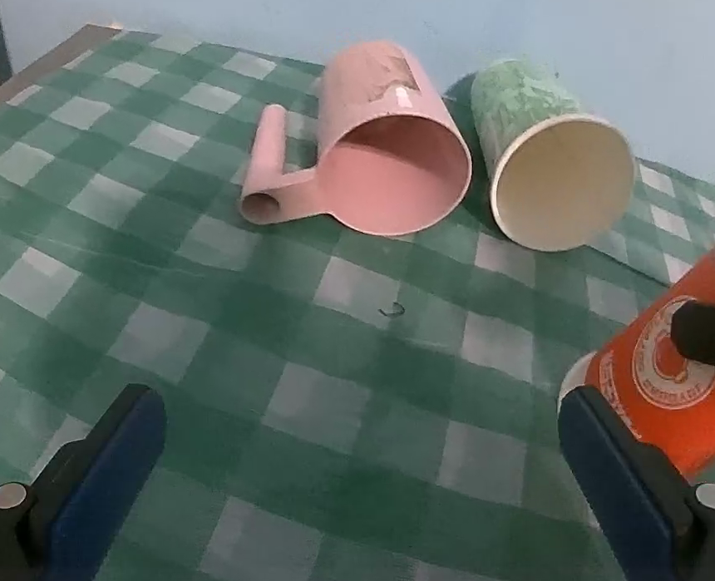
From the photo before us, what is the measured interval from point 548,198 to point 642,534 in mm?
252

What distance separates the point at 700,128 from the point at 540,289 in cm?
26.9

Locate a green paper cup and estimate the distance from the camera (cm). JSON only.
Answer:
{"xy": [546, 164], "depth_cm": 28.9}

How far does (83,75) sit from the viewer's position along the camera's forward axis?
314 millimetres

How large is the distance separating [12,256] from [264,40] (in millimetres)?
275

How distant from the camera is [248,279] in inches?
9.03

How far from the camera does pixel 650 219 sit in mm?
338

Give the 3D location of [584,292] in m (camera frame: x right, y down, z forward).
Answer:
(0.129, 0.003, 0.270)

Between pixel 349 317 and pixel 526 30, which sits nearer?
pixel 349 317

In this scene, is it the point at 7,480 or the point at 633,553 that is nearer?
the point at 633,553

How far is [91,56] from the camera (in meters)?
0.332

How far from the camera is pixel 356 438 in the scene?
0.628 ft

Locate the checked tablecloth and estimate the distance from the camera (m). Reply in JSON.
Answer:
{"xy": [197, 349], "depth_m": 0.202}

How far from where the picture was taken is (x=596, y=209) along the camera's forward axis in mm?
276

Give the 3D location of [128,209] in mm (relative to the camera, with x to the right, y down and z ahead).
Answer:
(-118, -39, 241)

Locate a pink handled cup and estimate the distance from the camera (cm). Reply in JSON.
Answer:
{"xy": [378, 148], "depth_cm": 27.5}

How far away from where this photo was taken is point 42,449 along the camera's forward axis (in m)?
0.158

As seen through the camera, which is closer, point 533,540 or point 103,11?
point 533,540

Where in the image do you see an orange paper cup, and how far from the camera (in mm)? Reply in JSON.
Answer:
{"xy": [687, 390], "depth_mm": 151}

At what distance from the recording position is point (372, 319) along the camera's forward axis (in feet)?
0.753

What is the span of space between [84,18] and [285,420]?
0.421 metres
